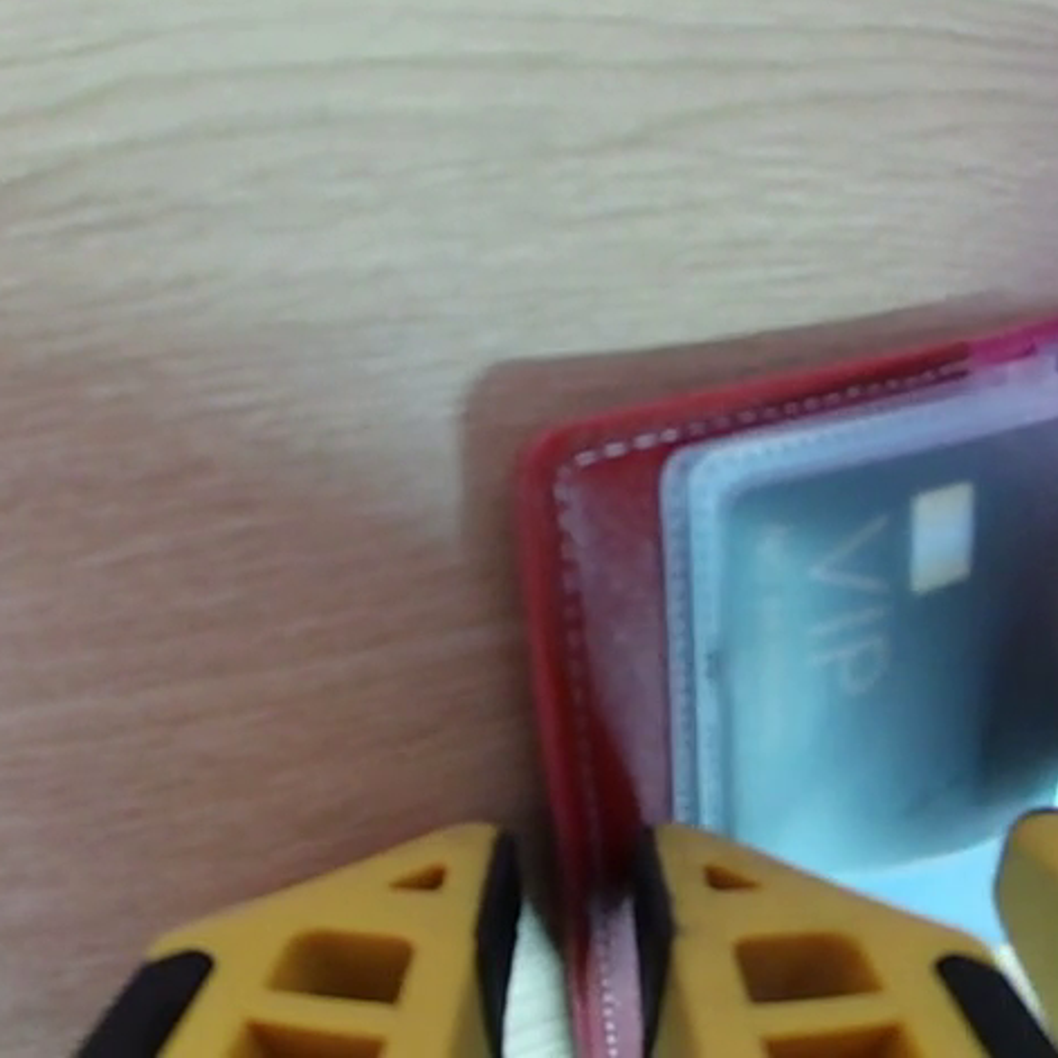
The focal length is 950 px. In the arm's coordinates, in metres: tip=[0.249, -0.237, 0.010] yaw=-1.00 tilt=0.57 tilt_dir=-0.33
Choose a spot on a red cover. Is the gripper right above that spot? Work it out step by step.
Red cover: pixel (591, 477)
Spot straight below the gripper: (578, 855)
Error right in the picture ≈ 0.000 m
Error up in the picture ≈ 0.041 m
Picture right, in the arm's axes = (cos(yaw), sin(yaw)) = (cos(-1.00), sin(-1.00)) = (0.540, -0.841)
Picture up, in the arm's axes = (-sin(yaw), cos(yaw)) = (0.841, 0.540)
Move = error right × picture right + error up × picture up = 0.000 × (0.540, -0.841) + 0.041 × (0.841, 0.540) = (0.034, 0.022) m
Target = tip + move = (0.249, -0.237) + (0.034, 0.022) = (0.283, -0.215) m
Length of the move = √(0.034² + 0.022²) = 0.040 m
Lined up (within 0.02 m)? 0.040 ≥ 0.02, so no
